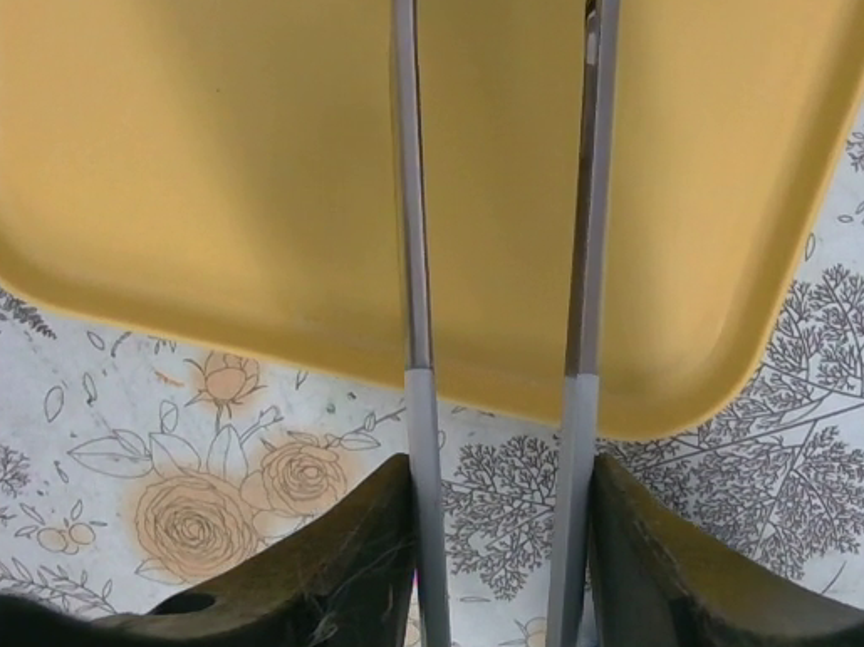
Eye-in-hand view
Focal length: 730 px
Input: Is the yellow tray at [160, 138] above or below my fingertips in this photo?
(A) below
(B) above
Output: (B)
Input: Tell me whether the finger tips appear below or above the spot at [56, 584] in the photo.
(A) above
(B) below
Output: (A)
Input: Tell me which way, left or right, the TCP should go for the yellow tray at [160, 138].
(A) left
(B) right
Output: (A)
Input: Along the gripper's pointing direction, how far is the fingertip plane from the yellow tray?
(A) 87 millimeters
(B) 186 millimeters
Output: (A)
